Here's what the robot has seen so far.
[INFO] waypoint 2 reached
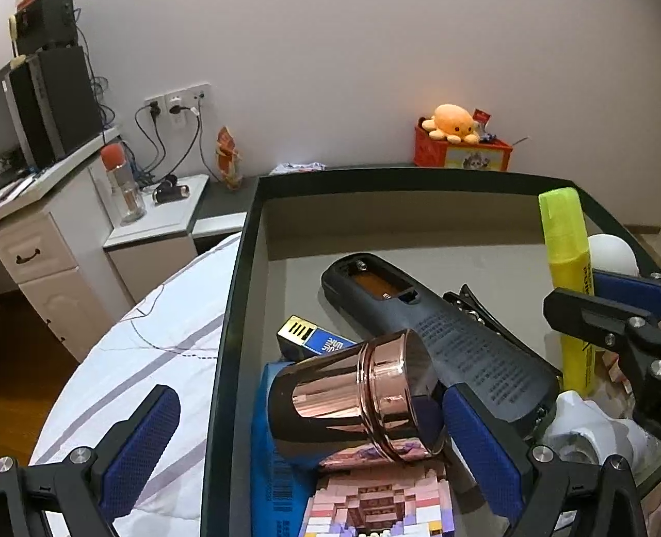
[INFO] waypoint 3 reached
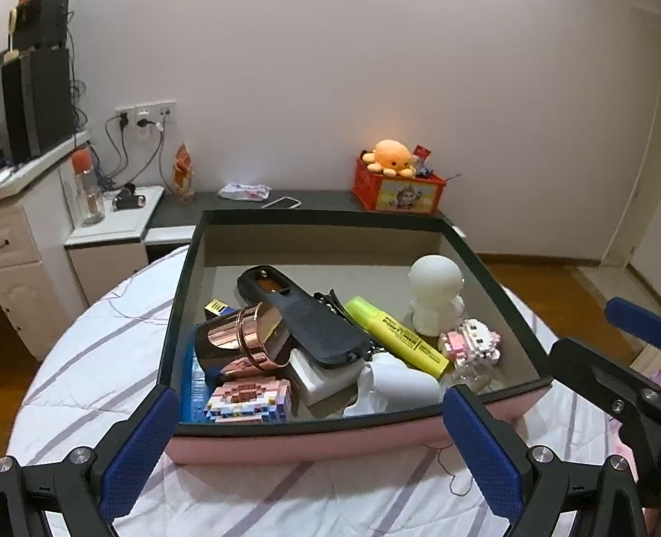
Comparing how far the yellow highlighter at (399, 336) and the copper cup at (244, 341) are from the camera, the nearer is the copper cup.
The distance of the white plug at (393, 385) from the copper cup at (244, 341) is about 9.4 centimeters.
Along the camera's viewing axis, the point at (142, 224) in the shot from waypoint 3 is 89.2 centimeters out.
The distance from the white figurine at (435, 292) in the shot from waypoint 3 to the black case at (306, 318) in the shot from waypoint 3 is 10.7 centimeters.
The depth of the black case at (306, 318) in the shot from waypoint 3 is 23.6 centimeters.
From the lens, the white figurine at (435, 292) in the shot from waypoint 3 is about 25.2 centimeters away.
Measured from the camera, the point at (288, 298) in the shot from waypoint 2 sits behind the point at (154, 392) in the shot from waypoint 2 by 10.5 centimeters.
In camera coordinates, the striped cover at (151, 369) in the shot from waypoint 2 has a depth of 15.6 centimeters.
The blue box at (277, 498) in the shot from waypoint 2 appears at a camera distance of 9.6 centimeters.
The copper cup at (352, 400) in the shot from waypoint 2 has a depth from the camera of 9.1 centimeters.
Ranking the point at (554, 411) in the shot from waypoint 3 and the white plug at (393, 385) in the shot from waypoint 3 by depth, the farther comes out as the point at (554, 411) in the shot from waypoint 3.
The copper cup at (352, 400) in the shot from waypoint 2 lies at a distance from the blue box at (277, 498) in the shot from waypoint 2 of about 5.3 centimeters.
